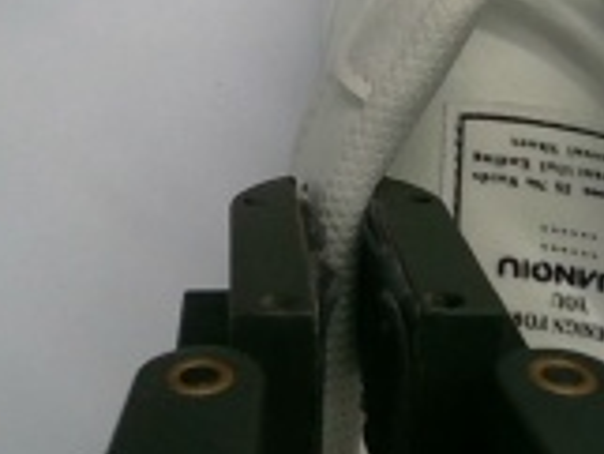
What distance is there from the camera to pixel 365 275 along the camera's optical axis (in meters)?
0.10

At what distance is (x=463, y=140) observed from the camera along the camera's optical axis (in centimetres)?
13.3

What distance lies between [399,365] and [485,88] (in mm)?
75

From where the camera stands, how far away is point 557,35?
0.482 feet

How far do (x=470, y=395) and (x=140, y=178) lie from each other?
15.8 centimetres

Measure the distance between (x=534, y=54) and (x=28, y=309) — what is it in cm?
13.3

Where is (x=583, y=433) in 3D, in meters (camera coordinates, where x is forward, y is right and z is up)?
(0.065, 0.022, -0.016)

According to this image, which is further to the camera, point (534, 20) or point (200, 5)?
point (200, 5)

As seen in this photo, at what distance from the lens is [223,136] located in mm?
227

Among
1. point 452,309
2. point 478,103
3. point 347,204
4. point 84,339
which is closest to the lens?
point 452,309

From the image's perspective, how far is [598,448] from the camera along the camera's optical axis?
6.3cm

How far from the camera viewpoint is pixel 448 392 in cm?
7.8

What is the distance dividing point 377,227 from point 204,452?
0.133 feet

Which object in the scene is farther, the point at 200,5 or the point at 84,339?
the point at 200,5

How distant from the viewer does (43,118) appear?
0.755 feet

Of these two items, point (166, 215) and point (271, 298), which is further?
point (166, 215)

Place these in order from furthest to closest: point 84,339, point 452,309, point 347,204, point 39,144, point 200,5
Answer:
point 200,5 → point 39,144 → point 84,339 → point 347,204 → point 452,309

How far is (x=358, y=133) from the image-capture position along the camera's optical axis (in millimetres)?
108

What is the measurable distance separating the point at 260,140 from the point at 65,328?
73 mm

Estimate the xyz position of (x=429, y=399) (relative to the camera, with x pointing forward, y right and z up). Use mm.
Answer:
(78, 12, -16)

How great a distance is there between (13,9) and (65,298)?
0.10 metres

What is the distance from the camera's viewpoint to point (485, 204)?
12.7 cm

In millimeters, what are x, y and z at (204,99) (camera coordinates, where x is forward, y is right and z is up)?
(234, -28, 37)
